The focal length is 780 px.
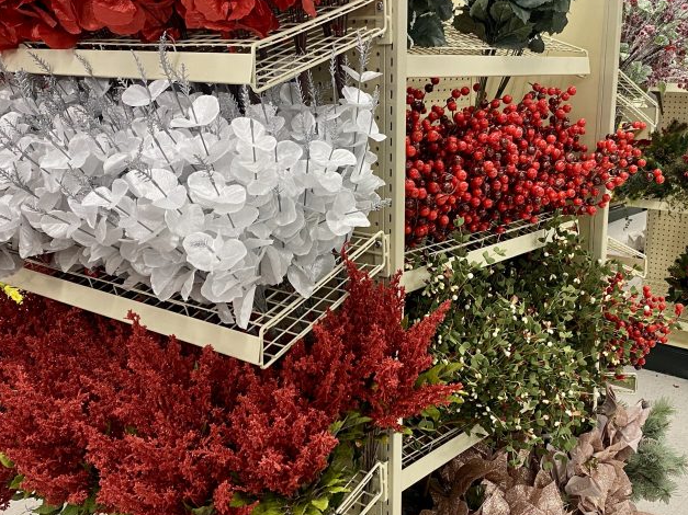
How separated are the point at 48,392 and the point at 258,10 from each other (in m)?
0.75

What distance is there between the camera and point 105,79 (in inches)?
63.7

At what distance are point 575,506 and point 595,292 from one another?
2.06 ft

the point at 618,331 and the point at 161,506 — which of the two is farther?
the point at 618,331

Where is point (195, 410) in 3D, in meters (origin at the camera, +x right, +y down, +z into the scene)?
(-0.23, 0.24, 1.28)

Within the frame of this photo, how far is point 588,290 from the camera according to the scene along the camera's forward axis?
1899mm

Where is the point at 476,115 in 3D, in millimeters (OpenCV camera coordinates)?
(285, -306, 1659)

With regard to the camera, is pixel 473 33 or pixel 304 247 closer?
pixel 304 247

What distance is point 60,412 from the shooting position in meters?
1.31

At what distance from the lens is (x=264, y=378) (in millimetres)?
1384

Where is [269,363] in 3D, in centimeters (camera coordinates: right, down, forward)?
(-11, 16, 123)

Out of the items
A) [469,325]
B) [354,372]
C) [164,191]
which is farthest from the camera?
[469,325]

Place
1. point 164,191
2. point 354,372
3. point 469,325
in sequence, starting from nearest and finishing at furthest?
point 164,191 → point 354,372 → point 469,325

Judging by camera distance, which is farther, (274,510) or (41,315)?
(41,315)

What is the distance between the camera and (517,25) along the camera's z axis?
1.71 m

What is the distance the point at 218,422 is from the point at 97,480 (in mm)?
237

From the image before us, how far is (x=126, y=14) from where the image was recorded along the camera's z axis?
127 centimetres

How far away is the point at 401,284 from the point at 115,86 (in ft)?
2.27

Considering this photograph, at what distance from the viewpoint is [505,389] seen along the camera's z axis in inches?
64.4

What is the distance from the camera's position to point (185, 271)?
4.03ft

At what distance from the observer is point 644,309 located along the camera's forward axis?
1948 millimetres

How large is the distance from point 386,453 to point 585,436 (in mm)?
879

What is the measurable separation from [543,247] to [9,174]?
48.8 inches
